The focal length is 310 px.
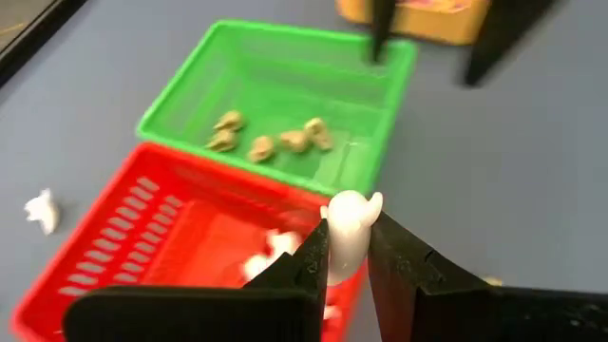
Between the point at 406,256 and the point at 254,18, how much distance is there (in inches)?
13.08

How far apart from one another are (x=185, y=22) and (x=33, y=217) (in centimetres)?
24.9

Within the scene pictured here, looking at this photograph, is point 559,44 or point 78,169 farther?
point 78,169

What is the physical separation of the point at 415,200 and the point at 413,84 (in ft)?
0.341

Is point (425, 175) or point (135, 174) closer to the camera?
point (135, 174)

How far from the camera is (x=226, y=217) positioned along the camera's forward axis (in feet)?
0.729

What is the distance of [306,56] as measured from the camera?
23.0 cm

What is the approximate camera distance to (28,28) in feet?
1.234

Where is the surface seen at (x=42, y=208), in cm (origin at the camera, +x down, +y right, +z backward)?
(2.8, -21.7, -24.9)

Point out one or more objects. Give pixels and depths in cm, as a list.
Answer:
- red tray [162, 241]: 21.6 cm
- small white trinket [349, 228]: 10.1 cm

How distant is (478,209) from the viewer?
198 mm

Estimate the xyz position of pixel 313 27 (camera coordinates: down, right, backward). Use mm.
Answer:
(-148, 6, -308)

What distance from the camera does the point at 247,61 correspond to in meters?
0.255

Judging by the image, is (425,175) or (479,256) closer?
(479,256)

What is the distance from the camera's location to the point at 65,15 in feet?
1.305

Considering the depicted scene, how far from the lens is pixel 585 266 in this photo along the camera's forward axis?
0.568ft

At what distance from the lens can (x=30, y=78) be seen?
35.3 cm

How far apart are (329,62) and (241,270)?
0.160 meters
